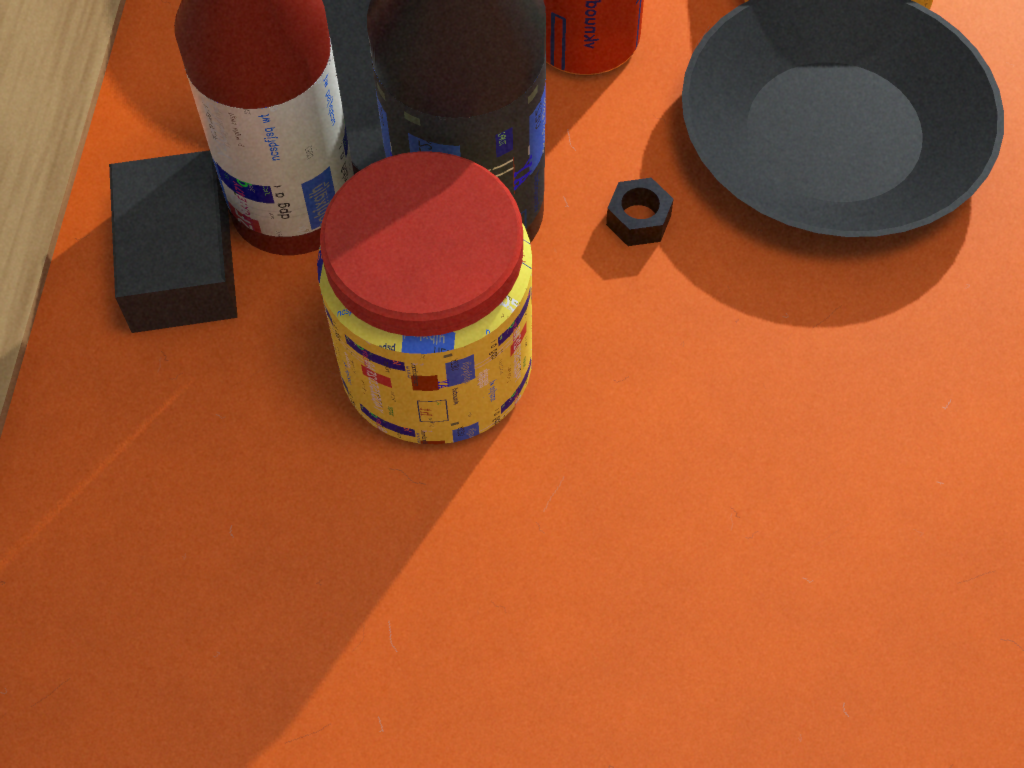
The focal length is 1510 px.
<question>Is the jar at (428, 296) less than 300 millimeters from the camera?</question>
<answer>no</answer>
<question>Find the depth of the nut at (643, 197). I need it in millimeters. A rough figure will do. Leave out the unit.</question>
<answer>674</answer>
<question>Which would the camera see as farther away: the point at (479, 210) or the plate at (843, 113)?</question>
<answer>plate at (843, 113)</answer>
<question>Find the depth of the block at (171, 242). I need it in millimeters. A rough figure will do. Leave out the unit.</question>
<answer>635</answer>
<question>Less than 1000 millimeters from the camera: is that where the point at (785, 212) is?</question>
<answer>yes</answer>
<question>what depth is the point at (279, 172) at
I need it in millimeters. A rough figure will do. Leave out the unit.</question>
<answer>616</answer>
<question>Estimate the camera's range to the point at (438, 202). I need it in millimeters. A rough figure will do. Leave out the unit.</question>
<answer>559</answer>
